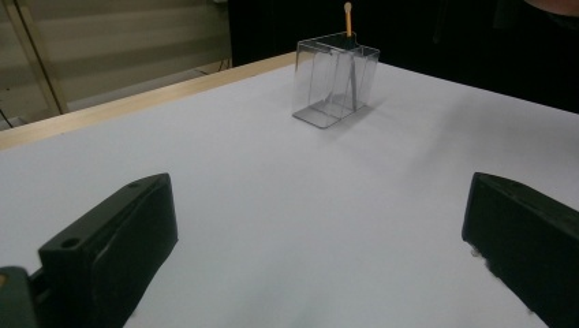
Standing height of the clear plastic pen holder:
0.100 metres
